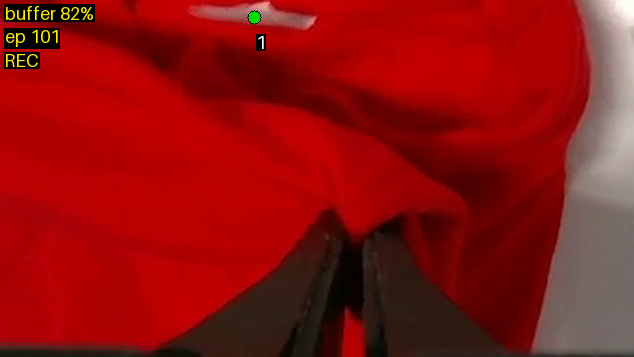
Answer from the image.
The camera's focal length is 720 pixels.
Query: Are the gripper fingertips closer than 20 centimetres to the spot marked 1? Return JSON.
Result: {"result": true}
